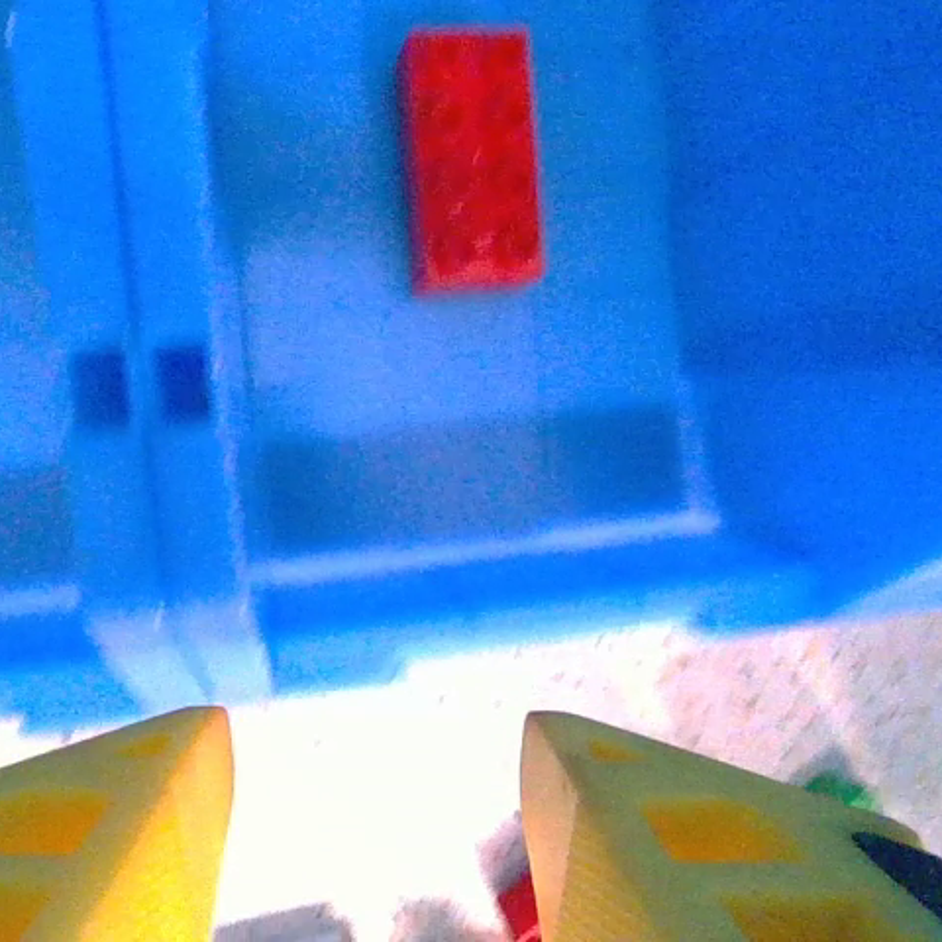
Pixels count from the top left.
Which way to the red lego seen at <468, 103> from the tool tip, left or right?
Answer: right
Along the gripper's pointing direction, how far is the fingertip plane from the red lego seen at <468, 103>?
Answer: 147 mm
